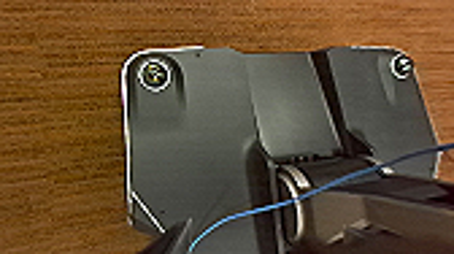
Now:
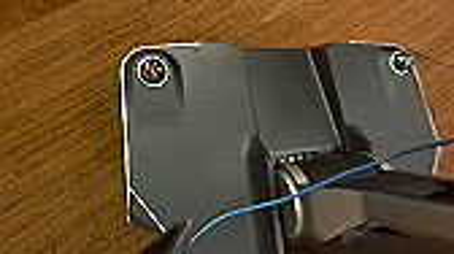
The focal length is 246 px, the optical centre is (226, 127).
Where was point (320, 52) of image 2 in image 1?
on the gripper
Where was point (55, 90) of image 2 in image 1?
[100, 32]
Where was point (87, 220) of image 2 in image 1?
[79, 156]
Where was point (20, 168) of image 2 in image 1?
[41, 87]
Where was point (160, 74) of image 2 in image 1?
moved
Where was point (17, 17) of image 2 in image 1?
out of view
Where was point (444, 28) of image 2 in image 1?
out of view
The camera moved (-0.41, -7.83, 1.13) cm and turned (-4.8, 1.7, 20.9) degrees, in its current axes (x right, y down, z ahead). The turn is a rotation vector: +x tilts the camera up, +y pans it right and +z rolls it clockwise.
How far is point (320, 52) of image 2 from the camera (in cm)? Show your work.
In image 1: it moves with the camera, so can't triangulate
Depth: about 53.6 cm
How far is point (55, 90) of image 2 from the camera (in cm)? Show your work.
In image 1: (100, 32)
Lens distortion: small
With the camera's turn undone = (100, 32) rotated by (4.8, -1.7, -20.9) degrees = (56, 62)
Parallax in y = 62 - 90 = -28 px
Pixels from centre = 62 - 127 = -65 px
Depth = (focal length * move down - pixels from centre * move ahead) / parallax = (246 * (-7.83) - (-65) * 1.13) / (-28) = (-1926.18 - (-73.45)) / (-28) = -1852.73 / (-28) = 66.2 cm
